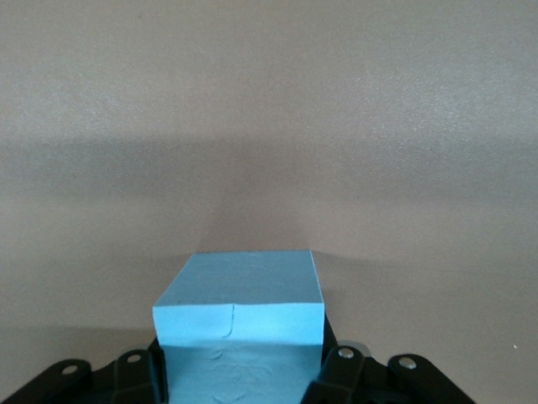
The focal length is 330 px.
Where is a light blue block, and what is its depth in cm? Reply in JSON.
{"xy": [239, 316], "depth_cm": 11.7}
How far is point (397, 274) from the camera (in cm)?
16.7
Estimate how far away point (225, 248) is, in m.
0.168
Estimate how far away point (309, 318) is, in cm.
11.7
